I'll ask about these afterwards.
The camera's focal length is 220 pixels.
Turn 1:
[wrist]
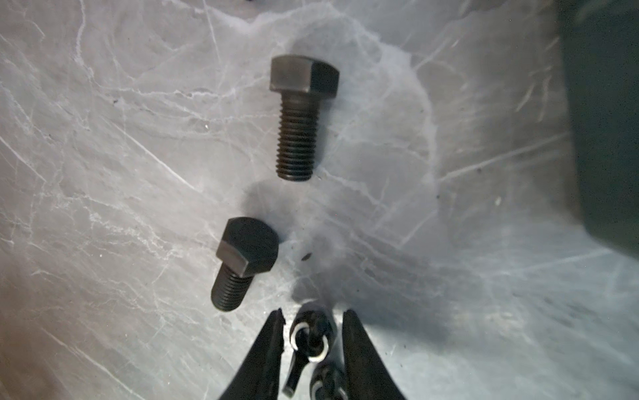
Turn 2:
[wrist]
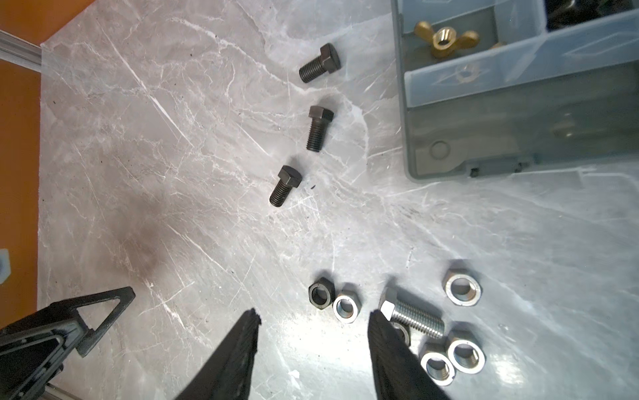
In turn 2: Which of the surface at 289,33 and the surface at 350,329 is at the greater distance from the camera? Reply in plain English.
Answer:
Probably the surface at 289,33.
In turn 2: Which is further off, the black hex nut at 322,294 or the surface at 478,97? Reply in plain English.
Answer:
The black hex nut at 322,294.
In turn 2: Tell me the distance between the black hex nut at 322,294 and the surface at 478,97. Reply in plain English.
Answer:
Around 21.5 cm.
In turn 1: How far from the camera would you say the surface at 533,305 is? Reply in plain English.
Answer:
8.1 cm, roughly.
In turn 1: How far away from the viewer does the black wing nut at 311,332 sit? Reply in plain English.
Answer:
10.2 cm.
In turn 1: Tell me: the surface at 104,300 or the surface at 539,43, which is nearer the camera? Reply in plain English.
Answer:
The closer one is the surface at 539,43.
